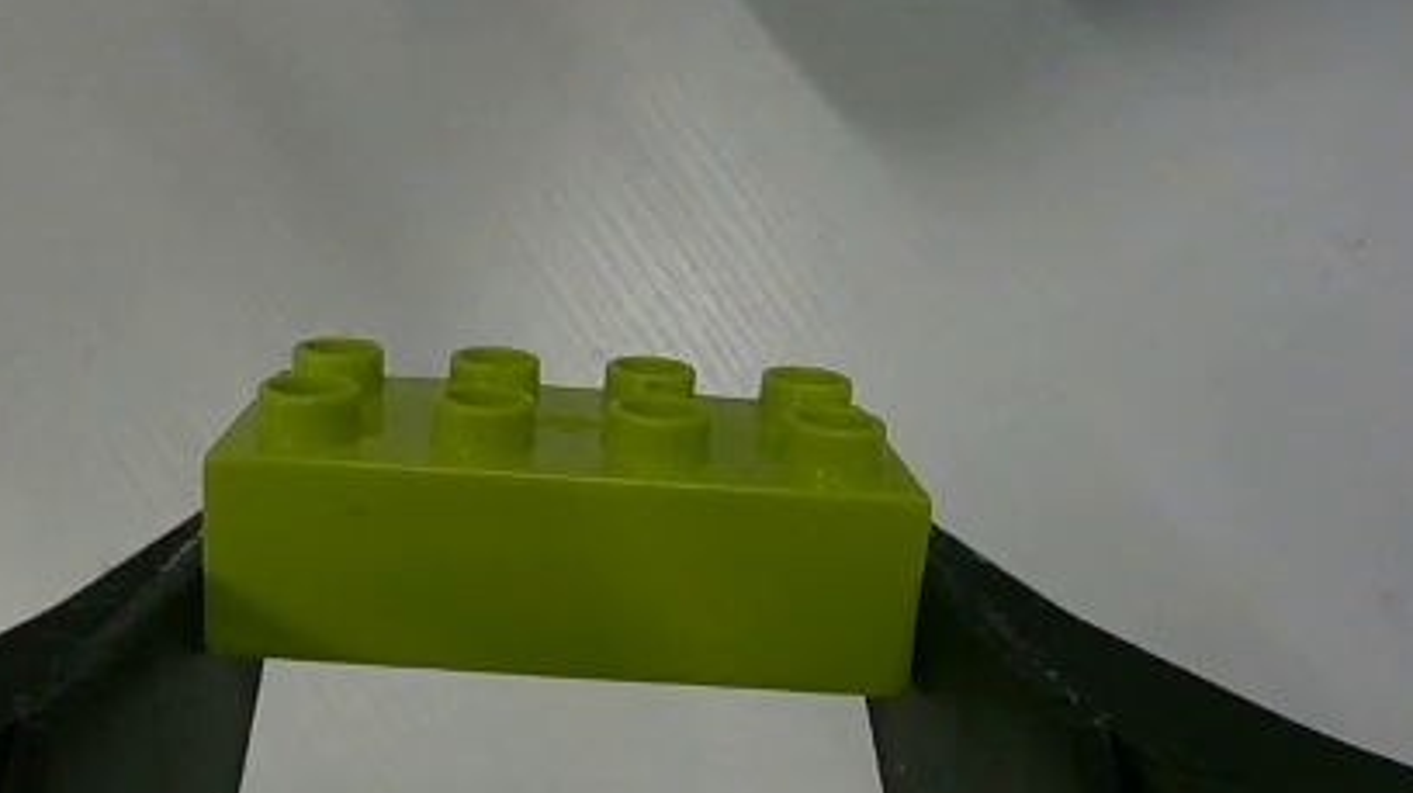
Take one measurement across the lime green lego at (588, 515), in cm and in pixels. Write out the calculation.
Physical size: about 6.4 cm
Endpoints: (202, 491), (931, 538)
Size in pixels = sqrt((931 - 202)^2 + (538 - 491)^2) = 731 px
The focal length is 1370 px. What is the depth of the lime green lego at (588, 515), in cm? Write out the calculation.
Distance from the camera = focal length * physical size / size in pixels = 1370 * 6.4 / 731 = 12.0 cm
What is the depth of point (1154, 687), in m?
0.09
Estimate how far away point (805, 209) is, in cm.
32.6
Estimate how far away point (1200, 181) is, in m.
0.33
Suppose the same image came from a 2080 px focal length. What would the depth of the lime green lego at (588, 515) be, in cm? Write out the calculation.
Distance from the camera = focal length * physical size / size in pixels = 2080 * 6.4 / 731 = 18.2 cm
